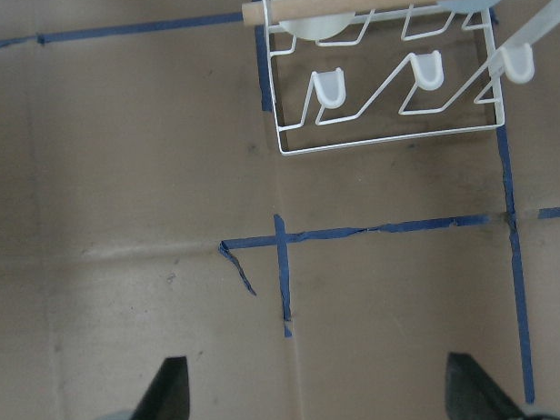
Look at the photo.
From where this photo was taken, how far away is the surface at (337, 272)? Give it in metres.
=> 0.436
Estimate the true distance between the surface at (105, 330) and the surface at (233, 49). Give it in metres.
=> 0.323
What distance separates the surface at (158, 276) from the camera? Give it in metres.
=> 0.442
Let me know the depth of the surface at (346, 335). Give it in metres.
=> 0.435
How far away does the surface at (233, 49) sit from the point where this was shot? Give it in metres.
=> 0.445
